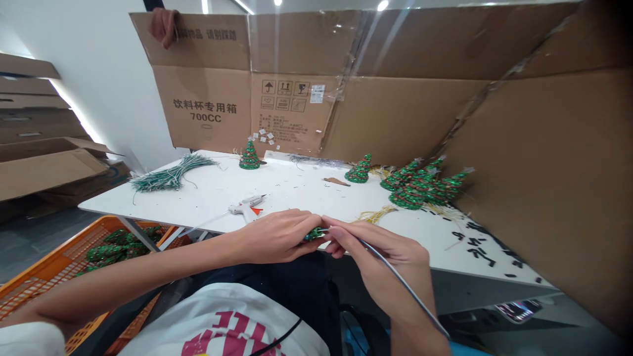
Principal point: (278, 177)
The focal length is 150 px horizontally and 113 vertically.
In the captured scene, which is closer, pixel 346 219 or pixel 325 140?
pixel 346 219

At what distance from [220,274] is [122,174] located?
1.756m

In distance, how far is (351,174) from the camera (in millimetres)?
707

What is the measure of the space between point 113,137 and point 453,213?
2.483m

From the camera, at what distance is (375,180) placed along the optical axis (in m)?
0.734

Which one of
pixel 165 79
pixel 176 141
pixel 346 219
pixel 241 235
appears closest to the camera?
pixel 241 235

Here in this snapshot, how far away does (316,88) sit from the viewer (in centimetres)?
62.1

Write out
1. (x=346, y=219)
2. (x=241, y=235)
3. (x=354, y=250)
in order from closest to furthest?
1. (x=354, y=250)
2. (x=241, y=235)
3. (x=346, y=219)

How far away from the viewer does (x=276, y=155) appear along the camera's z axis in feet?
3.031

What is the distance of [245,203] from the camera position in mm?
470

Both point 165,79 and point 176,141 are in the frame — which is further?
point 176,141

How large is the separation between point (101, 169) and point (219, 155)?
2.995 feet

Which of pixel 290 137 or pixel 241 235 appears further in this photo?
pixel 290 137

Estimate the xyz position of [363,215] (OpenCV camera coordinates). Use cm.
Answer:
(26.9, 16.1, 49.2)

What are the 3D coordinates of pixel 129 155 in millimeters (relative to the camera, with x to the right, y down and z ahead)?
(-1492, -286, 1545)

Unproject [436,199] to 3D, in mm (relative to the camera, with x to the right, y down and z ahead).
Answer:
(593, 114, 581)

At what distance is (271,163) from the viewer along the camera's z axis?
2.678 feet

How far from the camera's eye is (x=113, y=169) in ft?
4.404

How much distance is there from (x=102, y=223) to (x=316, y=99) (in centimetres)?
142.7

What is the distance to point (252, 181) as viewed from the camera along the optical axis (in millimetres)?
637

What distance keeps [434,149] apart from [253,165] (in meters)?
0.816

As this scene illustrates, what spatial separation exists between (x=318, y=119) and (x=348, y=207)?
0.509m

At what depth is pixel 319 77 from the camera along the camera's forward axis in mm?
598
